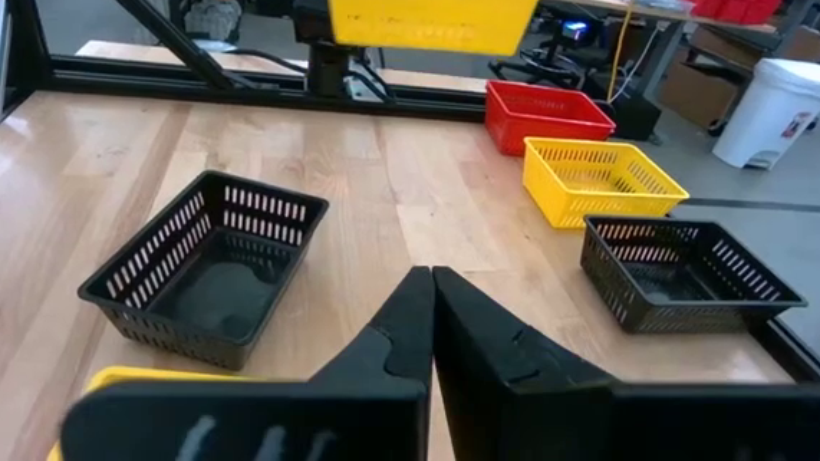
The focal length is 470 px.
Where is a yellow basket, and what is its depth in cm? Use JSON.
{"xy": [588, 178], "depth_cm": 57.8}
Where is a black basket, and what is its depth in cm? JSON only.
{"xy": [188, 287], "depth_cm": 35.2}
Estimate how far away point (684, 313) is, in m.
0.356
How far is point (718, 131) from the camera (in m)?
3.113
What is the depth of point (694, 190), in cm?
245.7
